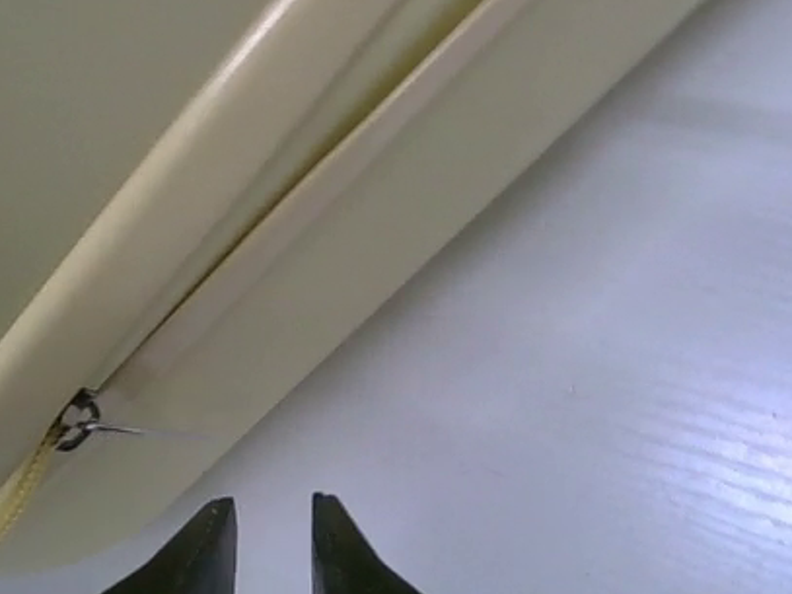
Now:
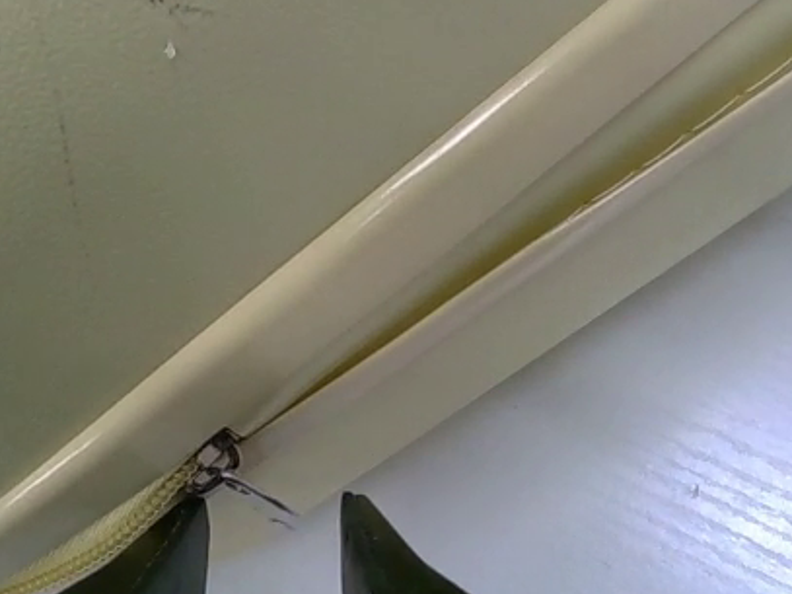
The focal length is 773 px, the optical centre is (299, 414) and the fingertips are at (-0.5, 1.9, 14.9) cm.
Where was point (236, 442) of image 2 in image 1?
[93, 396]
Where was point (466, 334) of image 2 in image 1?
[304, 253]
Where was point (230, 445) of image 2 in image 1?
[89, 401]
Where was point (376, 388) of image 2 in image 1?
[231, 314]
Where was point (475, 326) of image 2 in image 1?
[311, 244]
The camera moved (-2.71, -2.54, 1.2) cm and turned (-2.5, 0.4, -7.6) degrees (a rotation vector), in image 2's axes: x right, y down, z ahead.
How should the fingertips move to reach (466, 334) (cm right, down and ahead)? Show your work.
Same point in image 1: (304, 253)
Lens distortion: small
Corrected for the turn = (304, 253) rotated by (2.5, -0.4, 7.6) degrees = (322, 219)
Disparity in x = 322 - 466 = -144 px
Pixels from centre = 322 - 299 = 23 px
Depth = (focal length × move right - pixels from centre × move ahead) / disparity = (773 × (-2.71) - 23 × 1.2) / (-144) = (-2094.83 - 27.6) / (-144) = -2122.43 / (-144) = 14.7 cm
Right of the camera = (x - centre x) × depth / focal length = (466 - 299) × 14.7 / 773 = 3.2 cm
Down from the camera = (y - centre y) × depth / focal length = (334 - 414) × 14.7 / 773 = -1.5 cm
Offset = (right, down, depth) - fingertips = (3.2, -1.5, 14.7) - (-0.5, 1.9, 14.9) = (3.7, -3.4, -0.2) cm
Between the fingers? no
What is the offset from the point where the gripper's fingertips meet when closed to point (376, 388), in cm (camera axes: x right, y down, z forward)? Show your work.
Same point in image 1: (231, 314)
Lens distortion: small
Corrected for the turn = (231, 314) rotated by (2.5, -0.4, 7.6) degrees = (241, 271)
Disparity in x = 241 - 376 = -135 px
Pixels from centre = 241 - 299 = -58 px
Depth = (focal length × move right - pixels from centre × move ahead) / disparity = (773 × (-2.71) - (-58) × 1.2) / (-135) = (-2094.83 - (-69.6)) / (-135) = -2025.23 / (-135) = 15.0 cm
Right of the camera = (x - centre x) × depth / focal length = (376 - 299) × 15.0 / 773 = 1.5 cm
Down from the camera = (y - centre y) × depth / focal length = (388 - 414) × 15.0 / 773 = -0.5 cm
Offset = (right, down, depth) - fingertips = (1.5, -0.5, 15.0) - (-0.5, 1.9, 14.9) = (2.0, -2.4, 0.1) cm
Between the fingers? no
